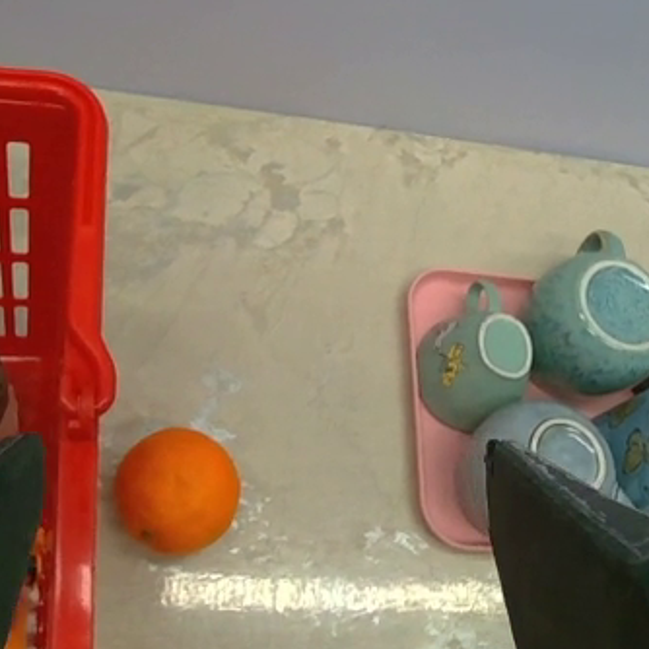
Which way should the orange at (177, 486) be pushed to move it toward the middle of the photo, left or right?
right
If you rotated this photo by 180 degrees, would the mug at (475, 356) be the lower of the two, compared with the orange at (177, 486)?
yes
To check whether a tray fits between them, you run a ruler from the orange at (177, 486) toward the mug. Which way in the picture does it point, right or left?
right
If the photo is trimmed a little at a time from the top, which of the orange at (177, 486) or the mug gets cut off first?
the mug
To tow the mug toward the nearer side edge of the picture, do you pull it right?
yes
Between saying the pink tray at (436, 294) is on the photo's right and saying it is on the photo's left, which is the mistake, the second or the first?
the second
